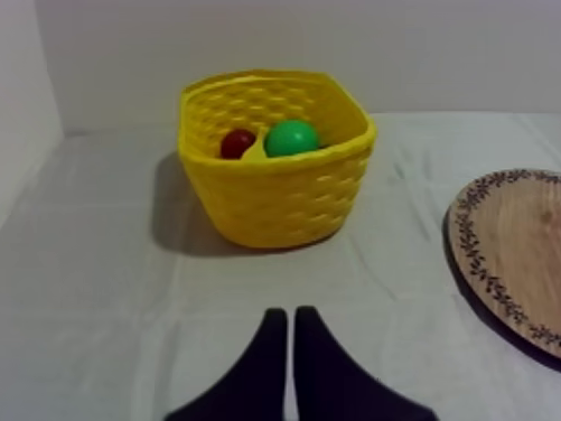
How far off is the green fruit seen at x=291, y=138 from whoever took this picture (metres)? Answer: 0.486 metres
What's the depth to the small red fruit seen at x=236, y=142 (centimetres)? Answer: 50.2 centimetres
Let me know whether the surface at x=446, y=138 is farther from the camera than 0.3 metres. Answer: yes
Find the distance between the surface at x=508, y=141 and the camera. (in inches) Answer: 22.6 inches
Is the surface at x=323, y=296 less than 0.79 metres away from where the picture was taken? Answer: yes
